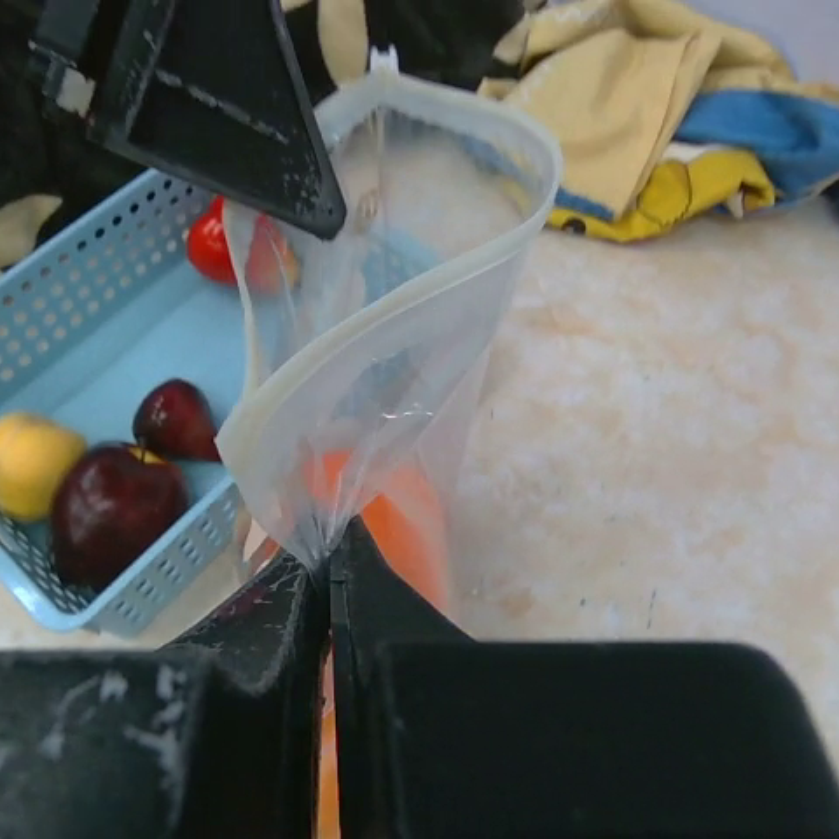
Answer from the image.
**Question:** In terms of the image's left and right, which way does the yellow fruit @ [25, 455] go to reach the red fruit @ [172, 427]?
**Answer:** right

**Question:** If we drive the gripper forward 6.6cm, do the fingertips stop short of the point where they'd be even with the yellow fruit @ [25, 455]? Reply YES or NO.
**Answer:** YES

**Question:** Looking at this image, if the gripper moves 10cm forward, will the fingertips stop short of the red fruit @ [172, 427]? Reply YES or NO.
**Answer:** YES

